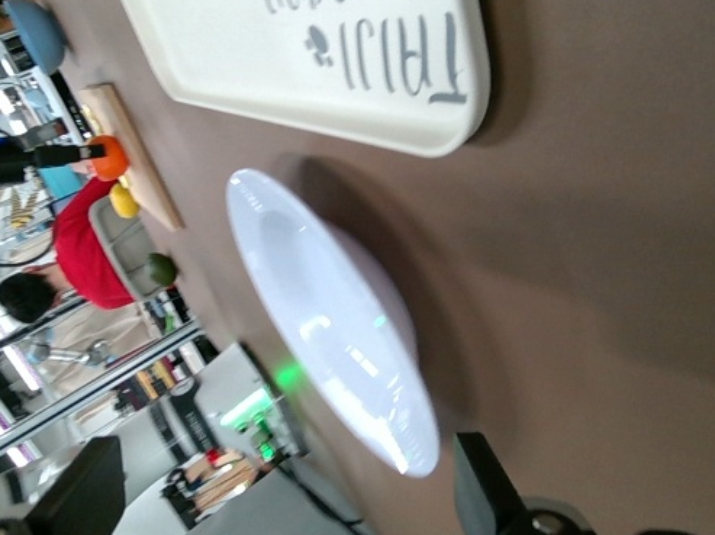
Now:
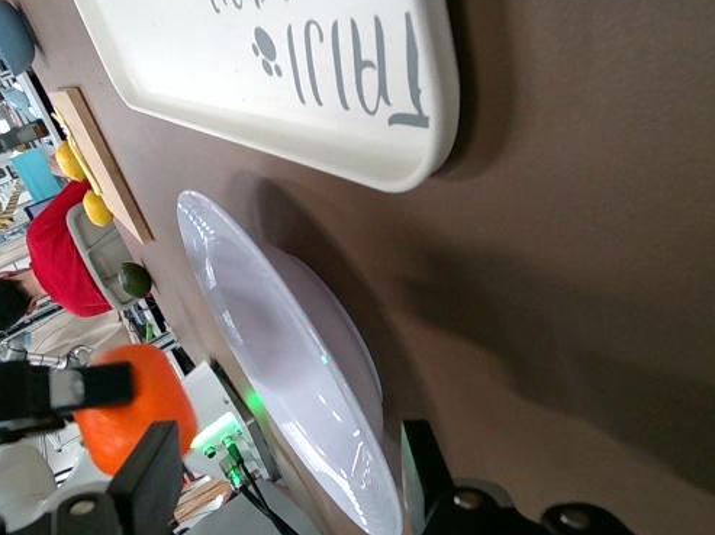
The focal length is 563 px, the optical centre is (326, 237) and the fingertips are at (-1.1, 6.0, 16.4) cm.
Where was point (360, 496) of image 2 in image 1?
[400, 437]
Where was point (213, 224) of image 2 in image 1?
[267, 198]
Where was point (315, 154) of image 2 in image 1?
[361, 129]
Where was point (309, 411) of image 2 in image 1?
[349, 368]
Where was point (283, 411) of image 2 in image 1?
[324, 370]
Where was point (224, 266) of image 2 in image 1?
[273, 238]
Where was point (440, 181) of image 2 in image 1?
[472, 148]
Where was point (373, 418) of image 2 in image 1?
[416, 365]
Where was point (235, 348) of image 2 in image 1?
[279, 316]
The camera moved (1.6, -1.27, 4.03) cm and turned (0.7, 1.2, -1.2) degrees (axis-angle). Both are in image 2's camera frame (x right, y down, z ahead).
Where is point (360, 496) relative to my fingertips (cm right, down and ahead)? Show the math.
Same point in image 1: (400, 437)
Lens distortion: small
Without the rotation = (400, 437) rotated by (-0.7, -1.2, 1.2) degrees = (384, 446)
Shift in y = 446 - 496 = -50 px
Pixels from centre = 446 - 237 = 209 px
Depth = (focal length * move down - pixels from centre * move ahead) / shift = (563 * (-1.27) - 209 * 4.03) / (-50) = (-715.01 - 842.27) / (-50) = -1557.28 / (-50) = 31.1 cm
Right of the camera = (x - centre x) * depth / focal length = (360 - 326) * 31.1 / 563 = 1.9 cm
Down from the camera = (y - centre y) * depth / focal length = (496 - 237) * 31.1 / 563 = 14.3 cm
Offset = (right, down, depth) - fingertips = (1.9, 14.3, 31.1) - (-1.1, 6.0, 16.4) = (3.0, 8.3, 14.7) cm
Between the fingers? no
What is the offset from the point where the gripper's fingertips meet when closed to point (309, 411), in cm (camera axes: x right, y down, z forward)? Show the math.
Same point in image 1: (349, 368)
Lens distortion: small
Without the rotation = (349, 368) rotated by (-0.7, -1.2, 1.2) degrees = (334, 376)
Shift in y = 376 - 411 = -35 px
Pixels from centre = 376 - 237 = 139 px
Depth = (focal length * move down - pixels from centre * move ahead) / shift = (563 * (-1.27) - 139 * 4.03) / (-35) = (-715.01 - 560.17) / (-35) = -1275.18 / (-35) = 36.4 cm
Right of the camera = (x - centre x) * depth / focal length = (309 - 326) * 36.4 / 563 = -1.1 cm
Down from the camera = (y - centre y) * depth / focal length = (411 - 237) * 36.4 / 563 = 11.2 cm
Offset = (right, down, depth) - fingertips = (-1.1, 11.2, 36.4) - (-1.1, 6.0, 16.4) = (0.0, 5.2, 20.0) cm
Between the fingers? no
